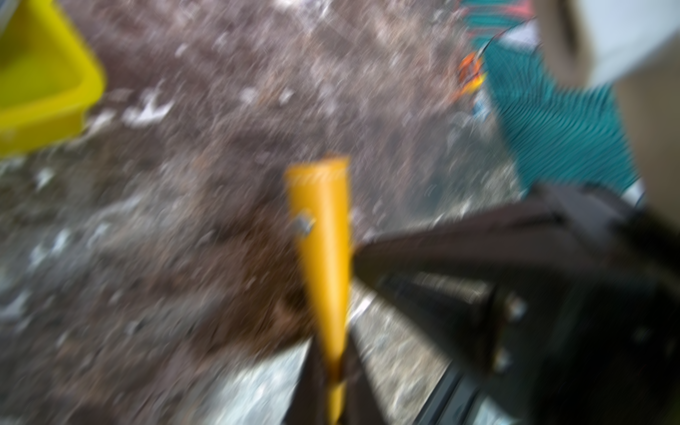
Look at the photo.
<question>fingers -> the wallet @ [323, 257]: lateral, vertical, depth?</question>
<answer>Left 0.1 inches, then up 1.7 inches, then back 0.2 inches.</answer>
